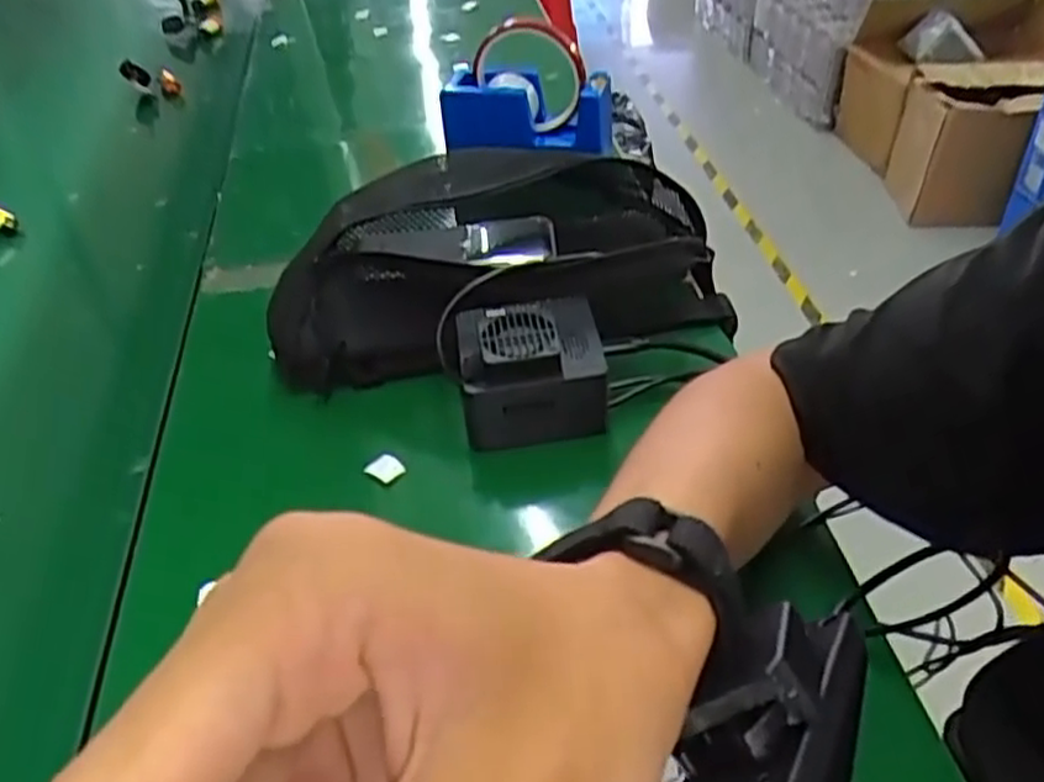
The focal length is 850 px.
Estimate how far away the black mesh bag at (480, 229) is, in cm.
54.6
